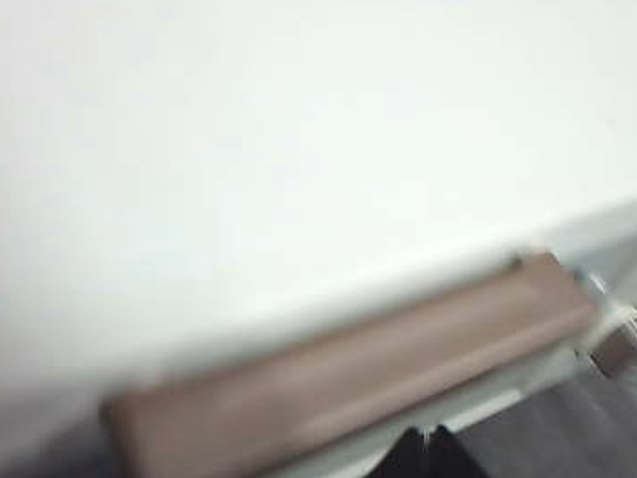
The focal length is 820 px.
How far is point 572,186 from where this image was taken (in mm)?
241

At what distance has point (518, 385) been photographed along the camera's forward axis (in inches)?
15.48

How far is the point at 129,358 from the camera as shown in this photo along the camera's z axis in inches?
6.83

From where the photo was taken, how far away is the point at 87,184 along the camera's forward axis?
0.196 metres

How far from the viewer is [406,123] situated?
24.0 cm

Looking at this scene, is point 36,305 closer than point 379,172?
Yes

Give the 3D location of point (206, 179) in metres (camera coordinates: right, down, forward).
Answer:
(-0.027, -0.015, 0.207)

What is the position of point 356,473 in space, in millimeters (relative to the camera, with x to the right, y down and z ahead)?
(17, 105, 365)

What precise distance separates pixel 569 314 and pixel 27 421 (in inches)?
5.49

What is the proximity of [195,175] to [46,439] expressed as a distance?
6.8 centimetres

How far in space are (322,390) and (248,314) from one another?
0.026 m

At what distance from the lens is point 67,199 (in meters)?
0.192

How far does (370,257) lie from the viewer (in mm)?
204

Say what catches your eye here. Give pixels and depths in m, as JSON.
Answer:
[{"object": "beige handle", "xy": [352, 379], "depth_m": 0.196}]

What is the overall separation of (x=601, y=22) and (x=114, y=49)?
0.185 meters

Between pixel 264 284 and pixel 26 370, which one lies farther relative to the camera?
pixel 264 284

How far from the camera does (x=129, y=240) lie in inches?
7.46

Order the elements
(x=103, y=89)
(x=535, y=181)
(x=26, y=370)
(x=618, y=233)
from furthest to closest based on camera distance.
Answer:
(x=618, y=233) > (x=535, y=181) > (x=103, y=89) > (x=26, y=370)
